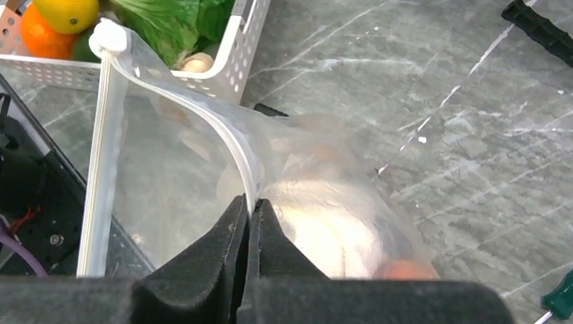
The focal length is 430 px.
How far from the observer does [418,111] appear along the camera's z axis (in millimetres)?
401

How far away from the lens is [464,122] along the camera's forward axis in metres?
0.39

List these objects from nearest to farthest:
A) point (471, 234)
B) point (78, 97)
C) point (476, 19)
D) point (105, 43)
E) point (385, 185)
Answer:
1. point (105, 43)
2. point (471, 234)
3. point (385, 185)
4. point (476, 19)
5. point (78, 97)

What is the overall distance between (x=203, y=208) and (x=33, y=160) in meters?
0.20

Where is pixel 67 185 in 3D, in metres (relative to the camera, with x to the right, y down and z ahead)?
(-0.237, 0.026, 0.456)

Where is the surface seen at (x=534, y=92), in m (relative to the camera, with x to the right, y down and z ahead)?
(0.215, -0.061, 0.383)

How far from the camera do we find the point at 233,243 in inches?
3.90

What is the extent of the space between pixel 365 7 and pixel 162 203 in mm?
291

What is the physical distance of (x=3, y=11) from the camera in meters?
0.46

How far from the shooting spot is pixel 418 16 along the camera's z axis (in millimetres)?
431

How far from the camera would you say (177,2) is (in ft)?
1.34

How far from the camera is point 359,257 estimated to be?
277 millimetres

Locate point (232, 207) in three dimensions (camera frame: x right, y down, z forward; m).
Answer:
(-0.017, 0.014, 0.131)

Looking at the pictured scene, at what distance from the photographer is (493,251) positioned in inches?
13.78

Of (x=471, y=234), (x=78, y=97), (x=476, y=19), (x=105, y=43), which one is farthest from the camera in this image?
(x=78, y=97)

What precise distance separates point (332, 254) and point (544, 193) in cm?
19.8

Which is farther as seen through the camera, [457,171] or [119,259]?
[119,259]

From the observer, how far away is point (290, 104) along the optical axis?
432mm

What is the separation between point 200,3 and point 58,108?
0.747 ft

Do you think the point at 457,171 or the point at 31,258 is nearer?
the point at 457,171

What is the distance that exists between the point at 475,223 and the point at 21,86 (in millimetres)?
536

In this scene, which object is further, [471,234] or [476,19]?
[476,19]

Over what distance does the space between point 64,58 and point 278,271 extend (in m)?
0.48
